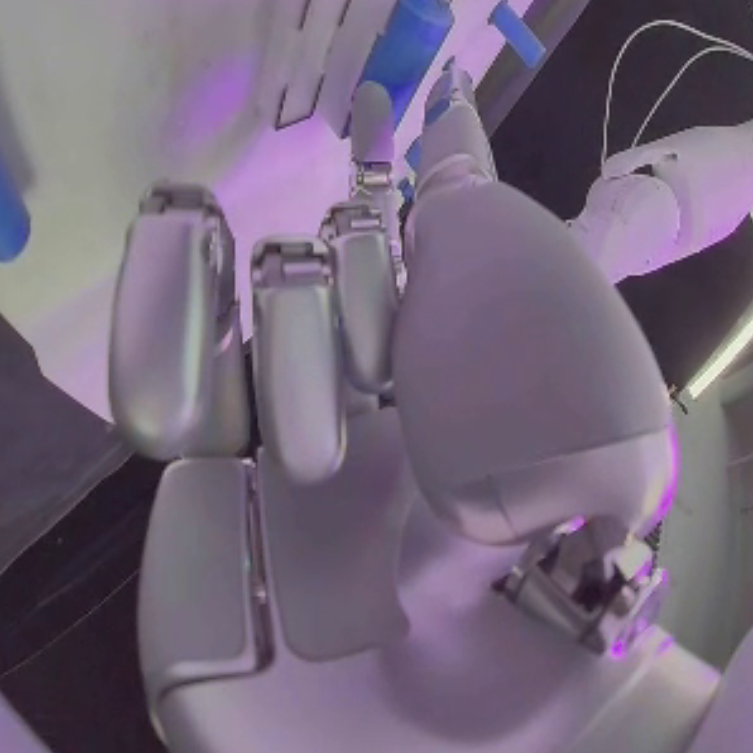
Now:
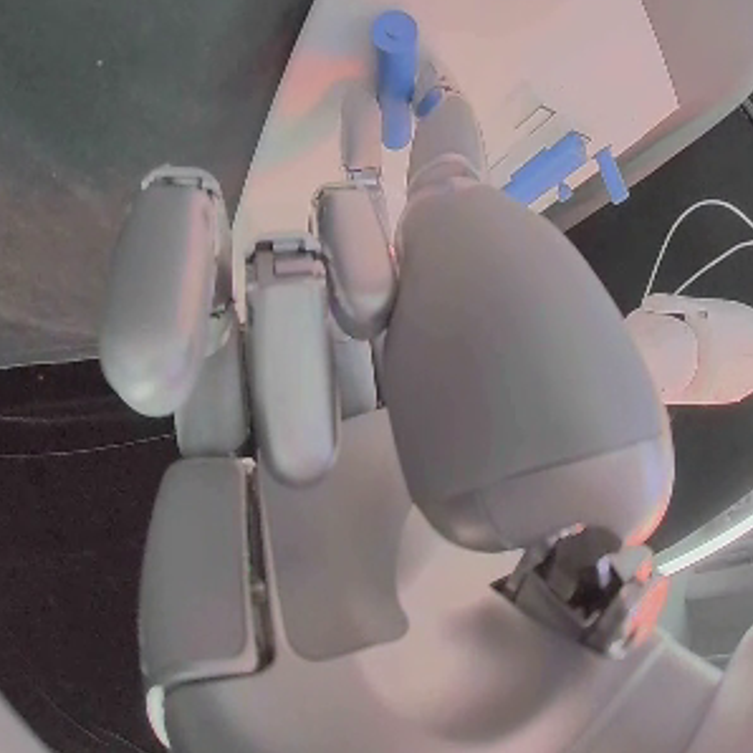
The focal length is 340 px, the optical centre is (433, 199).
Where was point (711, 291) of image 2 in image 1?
[673, 123]
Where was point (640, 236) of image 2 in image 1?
[583, 87]
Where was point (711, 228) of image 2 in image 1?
[657, 52]
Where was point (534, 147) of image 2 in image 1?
[366, 46]
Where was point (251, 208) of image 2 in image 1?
[41, 338]
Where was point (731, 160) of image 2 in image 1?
out of view
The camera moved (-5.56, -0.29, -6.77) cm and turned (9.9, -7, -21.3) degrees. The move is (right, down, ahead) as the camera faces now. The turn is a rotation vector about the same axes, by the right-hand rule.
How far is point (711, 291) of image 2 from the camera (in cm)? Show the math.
In image 1: (673, 123)
Lens distortion: too large to triangulate
Depth ~ 62.0 cm
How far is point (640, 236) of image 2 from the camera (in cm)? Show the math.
In image 1: (583, 87)
Lens distortion: too large to triangulate
Depth ~ 72.5 cm
